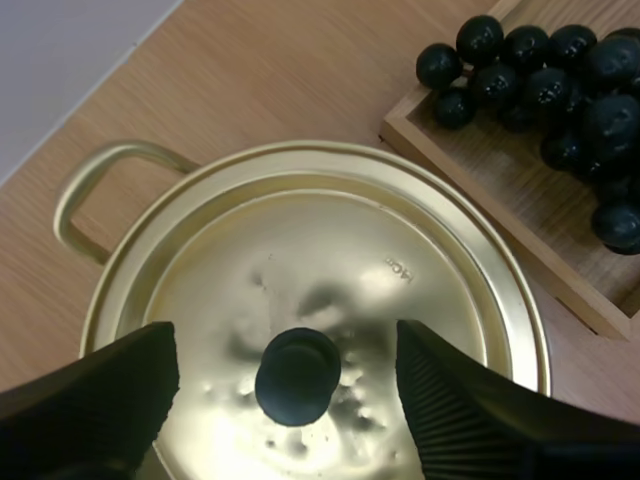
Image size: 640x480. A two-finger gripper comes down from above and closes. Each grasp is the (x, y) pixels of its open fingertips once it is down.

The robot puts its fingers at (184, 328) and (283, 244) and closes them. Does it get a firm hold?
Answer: No

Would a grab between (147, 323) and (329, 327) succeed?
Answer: No

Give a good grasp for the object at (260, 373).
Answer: [[268, 305], [343, 434]]

